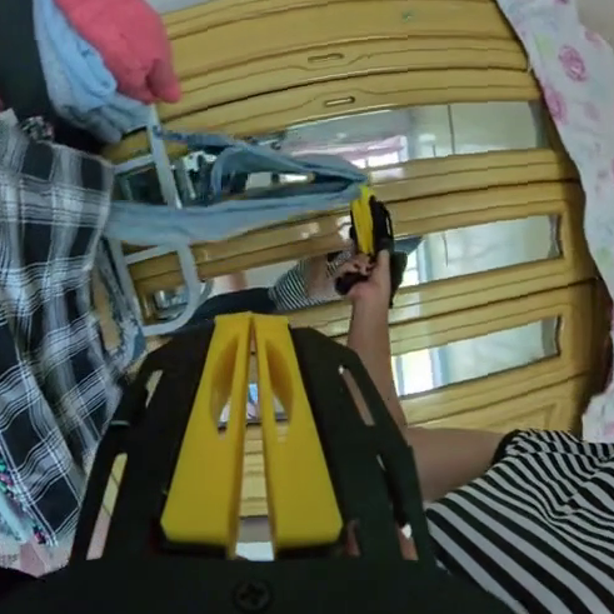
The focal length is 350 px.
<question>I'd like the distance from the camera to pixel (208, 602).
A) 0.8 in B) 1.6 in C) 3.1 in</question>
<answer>B) 1.6 in</answer>
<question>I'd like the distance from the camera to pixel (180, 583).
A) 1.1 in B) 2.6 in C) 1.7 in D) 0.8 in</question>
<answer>C) 1.7 in</answer>
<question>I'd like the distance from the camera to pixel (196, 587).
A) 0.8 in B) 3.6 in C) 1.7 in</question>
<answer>C) 1.7 in</answer>
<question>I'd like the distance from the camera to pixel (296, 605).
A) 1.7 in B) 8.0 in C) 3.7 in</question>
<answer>A) 1.7 in</answer>
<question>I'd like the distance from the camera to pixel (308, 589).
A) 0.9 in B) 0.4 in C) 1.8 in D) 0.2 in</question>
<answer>C) 1.8 in</answer>
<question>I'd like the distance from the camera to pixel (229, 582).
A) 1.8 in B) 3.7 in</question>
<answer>A) 1.8 in</answer>
